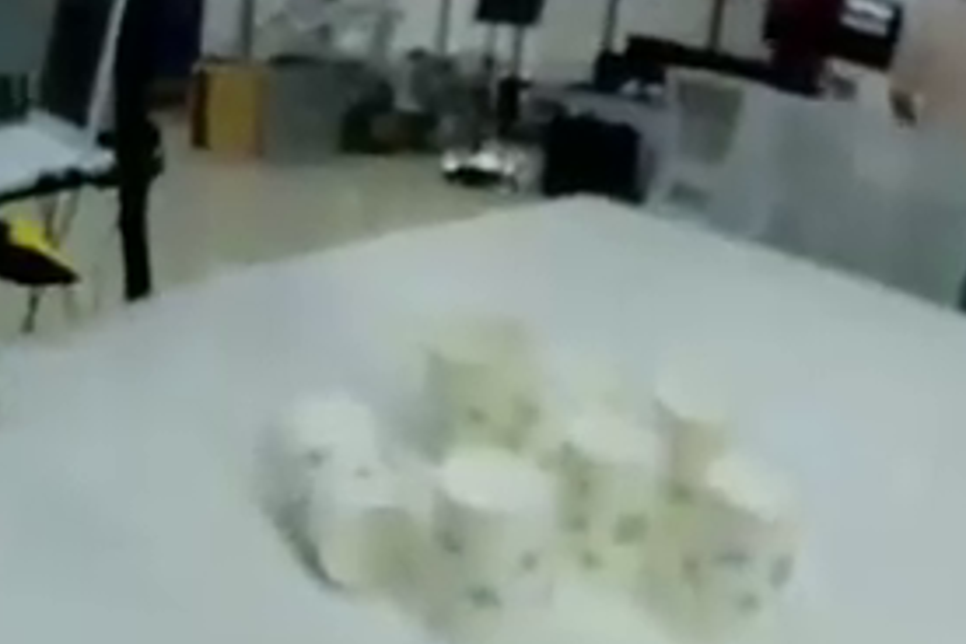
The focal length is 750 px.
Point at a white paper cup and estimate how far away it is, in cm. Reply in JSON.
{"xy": [607, 453], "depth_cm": 35.3}
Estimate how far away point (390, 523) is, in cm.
35.0
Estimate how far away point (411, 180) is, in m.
4.78
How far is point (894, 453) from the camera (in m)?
0.57
